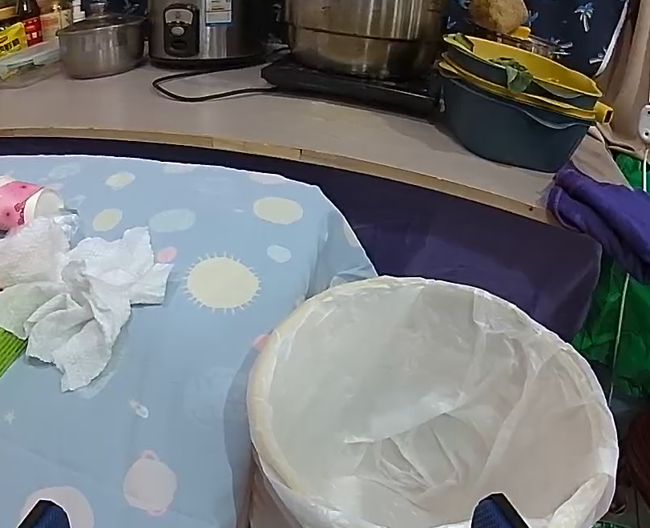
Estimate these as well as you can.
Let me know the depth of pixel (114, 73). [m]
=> 0.889 m
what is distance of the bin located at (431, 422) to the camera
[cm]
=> 45.8 cm
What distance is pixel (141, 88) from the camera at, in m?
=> 0.797 m
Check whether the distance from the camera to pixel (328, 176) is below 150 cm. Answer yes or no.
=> Yes
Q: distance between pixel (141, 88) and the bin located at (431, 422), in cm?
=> 71.3 cm
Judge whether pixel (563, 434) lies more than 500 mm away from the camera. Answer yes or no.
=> No
